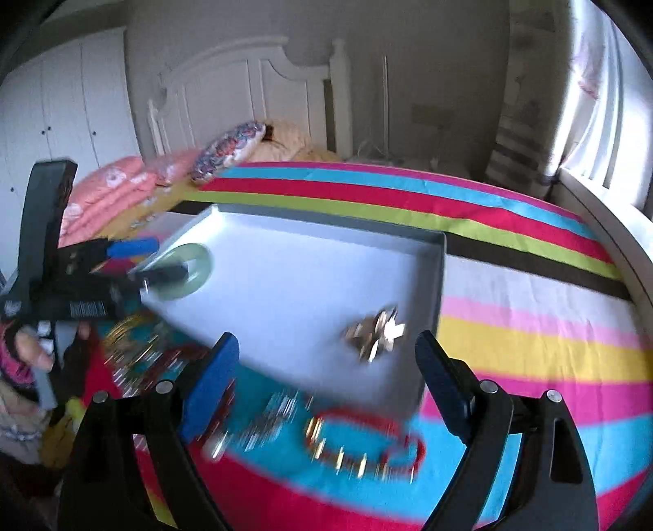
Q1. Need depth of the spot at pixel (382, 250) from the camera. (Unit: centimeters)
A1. About 25 centimeters from the camera.

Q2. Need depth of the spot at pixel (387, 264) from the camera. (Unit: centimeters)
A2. About 24 centimeters from the camera.

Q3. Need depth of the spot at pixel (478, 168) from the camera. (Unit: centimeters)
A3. About 91 centimeters from the camera.

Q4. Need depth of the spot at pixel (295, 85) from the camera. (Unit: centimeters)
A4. About 95 centimeters from the camera.

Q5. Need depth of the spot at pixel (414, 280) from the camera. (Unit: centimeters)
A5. About 22 centimeters from the camera.

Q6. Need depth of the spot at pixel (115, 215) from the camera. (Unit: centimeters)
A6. About 88 centimeters from the camera.

